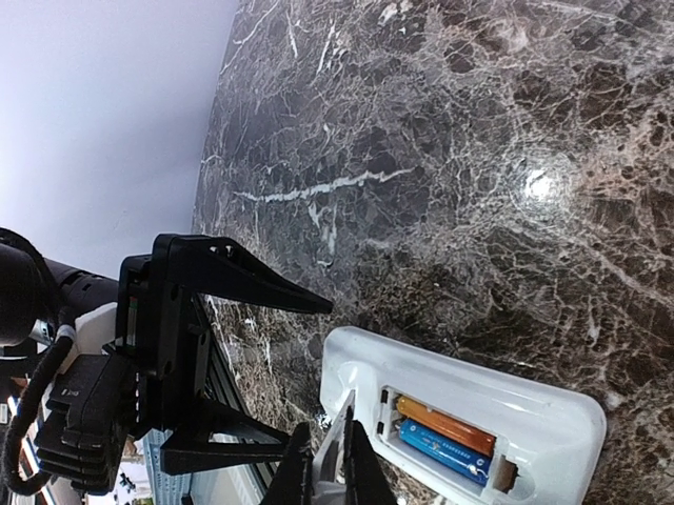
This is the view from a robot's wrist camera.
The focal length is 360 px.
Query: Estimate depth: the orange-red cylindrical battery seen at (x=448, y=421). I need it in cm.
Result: Maybe 10.3 cm.
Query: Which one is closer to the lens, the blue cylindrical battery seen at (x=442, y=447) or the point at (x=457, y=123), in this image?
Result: Closer: the blue cylindrical battery seen at (x=442, y=447)
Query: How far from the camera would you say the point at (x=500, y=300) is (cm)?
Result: 11.1 cm, roughly.
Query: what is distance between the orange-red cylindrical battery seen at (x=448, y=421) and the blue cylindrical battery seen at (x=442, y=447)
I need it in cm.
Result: They're about 1.0 cm apart.
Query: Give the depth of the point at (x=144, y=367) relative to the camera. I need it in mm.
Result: The depth is 151 mm.
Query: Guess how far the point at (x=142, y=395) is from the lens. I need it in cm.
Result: Roughly 16.6 cm.
